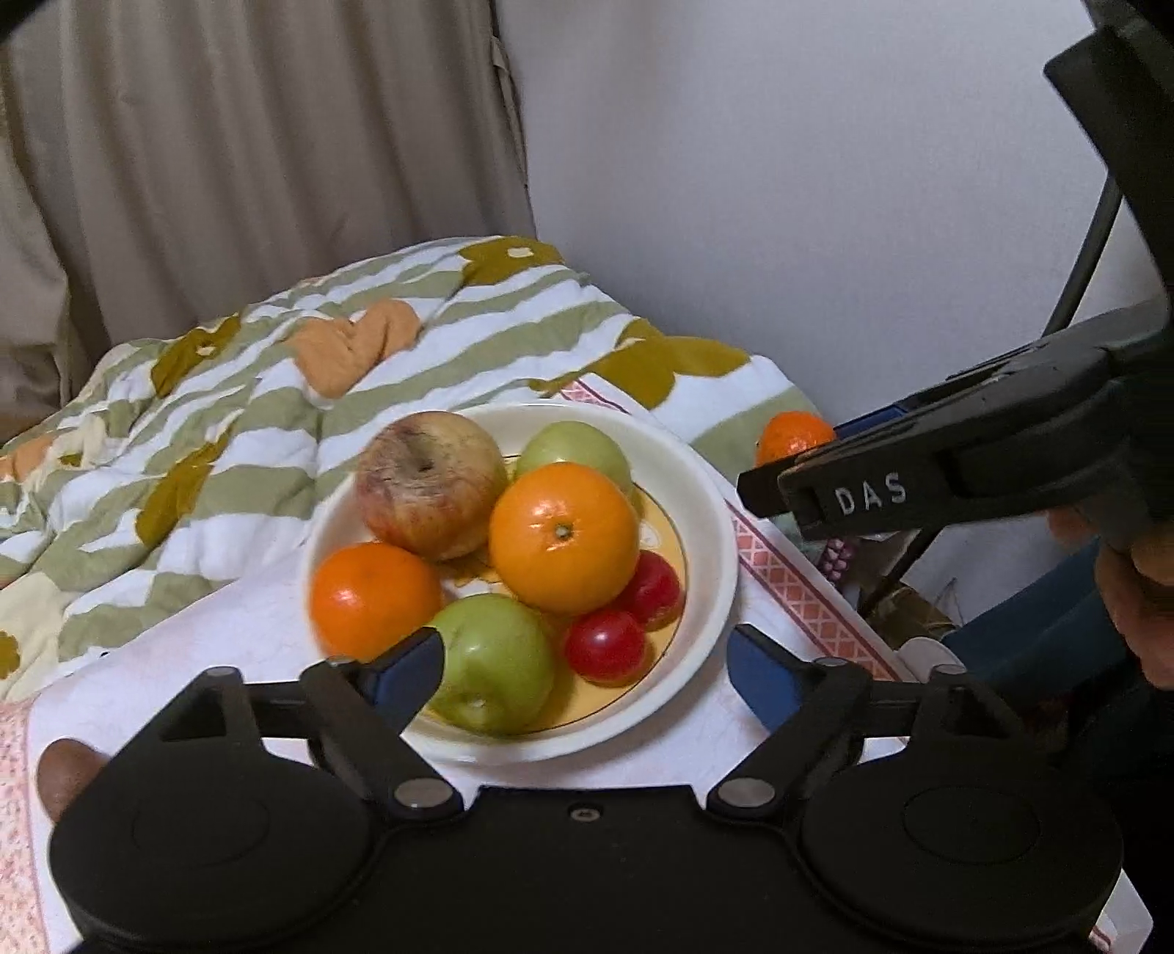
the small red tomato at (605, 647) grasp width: 1.2 inches.
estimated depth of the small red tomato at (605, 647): 8.1 inches.
